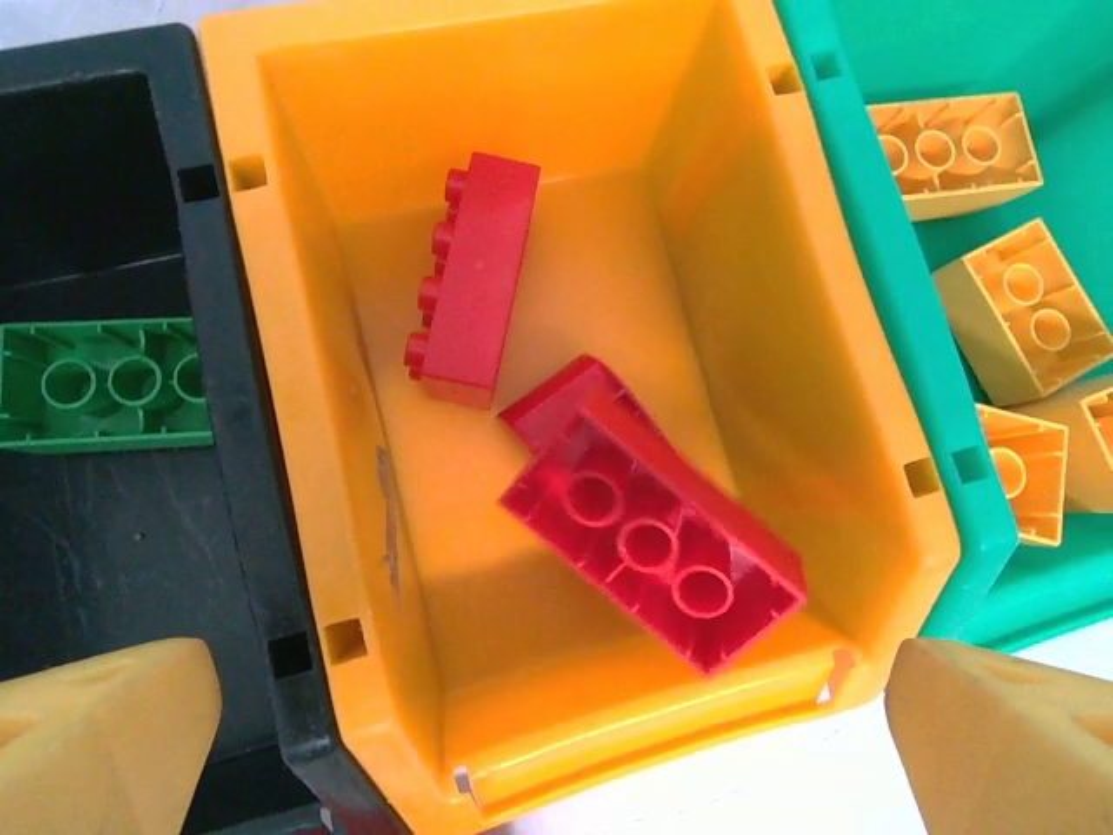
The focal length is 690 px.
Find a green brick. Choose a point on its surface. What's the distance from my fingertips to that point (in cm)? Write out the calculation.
Where the fingertips would meet: at (552, 678), depth ≈ 9.3 cm
Green brick: at (87, 387), depth ≈ 18.0 cm
Forward = object depth - fingertip depth = 18.0 - 9.3 = 8.7 cm
Right of the fingertips ≈ -12.3 cm
Down from the fingertips ≈ -4.4 cm
Total distance = √(forward² + right² + down²) = √(8.7² + (-12.3)² + (-4.4)²) = 15.7 cm
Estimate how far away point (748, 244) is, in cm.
16.6
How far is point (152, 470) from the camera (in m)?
0.193
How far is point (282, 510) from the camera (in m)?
0.121
